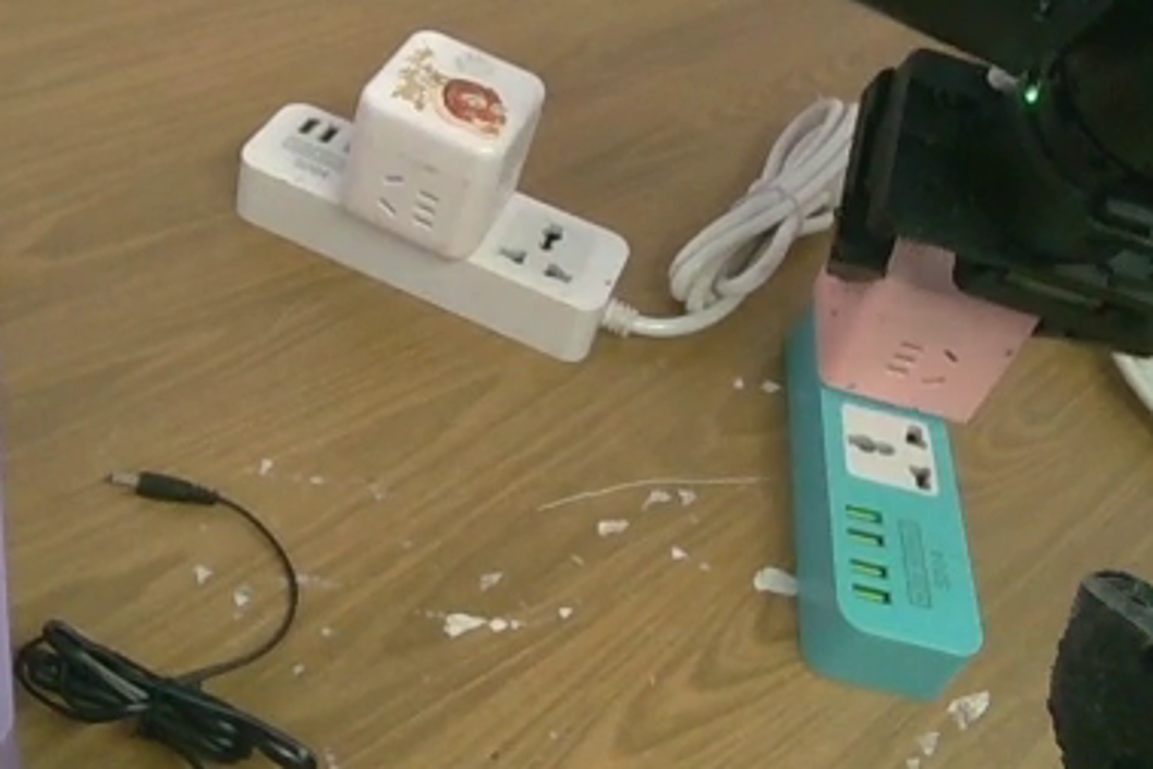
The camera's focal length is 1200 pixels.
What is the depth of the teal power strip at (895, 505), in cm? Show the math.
Actual size ≈ 5.6 cm
Edges: (794, 511), (958, 502)
Size in pixels = √((958 − 794)² + (511 − 502)²) = 164 px
Distance = focal length × actual size ÷ size in pixels = 1200 × 5.6 ÷ 164 = 41.0 cm
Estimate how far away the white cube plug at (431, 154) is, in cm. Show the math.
Actual size ≈ 7.7 cm
Edges: (396, 236), (478, 49)
Size in pixels = √((478 − 396)² + (236 − 49)²) = 204 px
Distance = focal length × actual size ÷ size in pixels = 1200 × 7.7 ÷ 204 = 45.3 cm
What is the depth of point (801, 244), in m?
0.552
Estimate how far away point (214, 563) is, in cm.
37.9
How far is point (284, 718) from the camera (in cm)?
34.7
